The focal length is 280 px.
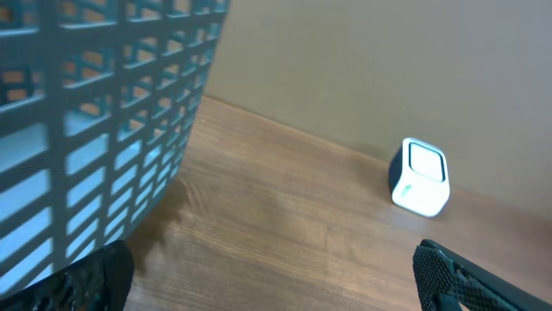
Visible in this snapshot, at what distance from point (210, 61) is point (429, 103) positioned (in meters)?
0.488

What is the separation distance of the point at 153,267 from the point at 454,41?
1.969ft

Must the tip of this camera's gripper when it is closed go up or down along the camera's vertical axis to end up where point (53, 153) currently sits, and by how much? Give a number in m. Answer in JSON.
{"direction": "up", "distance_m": 0.035}

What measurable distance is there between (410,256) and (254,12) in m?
0.506

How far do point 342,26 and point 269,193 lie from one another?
348mm

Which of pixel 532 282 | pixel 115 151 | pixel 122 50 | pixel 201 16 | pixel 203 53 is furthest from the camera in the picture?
pixel 532 282

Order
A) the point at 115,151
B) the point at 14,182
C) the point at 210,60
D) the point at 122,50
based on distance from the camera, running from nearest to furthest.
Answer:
the point at 14,182 → the point at 122,50 → the point at 115,151 → the point at 210,60

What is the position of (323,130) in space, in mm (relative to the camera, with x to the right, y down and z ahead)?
(105, -60, 641)

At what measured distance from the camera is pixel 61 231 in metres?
0.143

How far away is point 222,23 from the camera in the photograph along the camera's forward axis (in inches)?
10.09

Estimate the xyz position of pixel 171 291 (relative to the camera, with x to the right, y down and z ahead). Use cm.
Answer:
(-10.0, 12.7, 26.2)

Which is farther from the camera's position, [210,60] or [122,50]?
[210,60]

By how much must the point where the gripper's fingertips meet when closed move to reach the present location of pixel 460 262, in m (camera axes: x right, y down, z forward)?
(0.051, -0.005, -0.020)

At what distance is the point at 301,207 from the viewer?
0.421m

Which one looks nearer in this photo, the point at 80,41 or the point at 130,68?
the point at 80,41

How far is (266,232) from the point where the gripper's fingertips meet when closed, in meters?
0.271

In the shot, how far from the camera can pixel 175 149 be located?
284 millimetres

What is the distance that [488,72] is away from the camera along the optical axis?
52.7 centimetres

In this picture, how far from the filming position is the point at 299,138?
0.610m

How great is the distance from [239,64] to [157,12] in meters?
0.462

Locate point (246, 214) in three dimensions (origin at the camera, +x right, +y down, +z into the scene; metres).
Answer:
(-0.041, 0.078, 0.374)

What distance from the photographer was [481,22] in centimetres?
48.9

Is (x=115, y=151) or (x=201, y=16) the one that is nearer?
(x=115, y=151)

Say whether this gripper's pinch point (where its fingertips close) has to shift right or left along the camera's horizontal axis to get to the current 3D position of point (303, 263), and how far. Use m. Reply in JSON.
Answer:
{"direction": "right", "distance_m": 0.032}

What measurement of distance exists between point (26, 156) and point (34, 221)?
0.044 metres

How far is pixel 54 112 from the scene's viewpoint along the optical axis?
0.345 ft

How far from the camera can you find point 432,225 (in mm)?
492
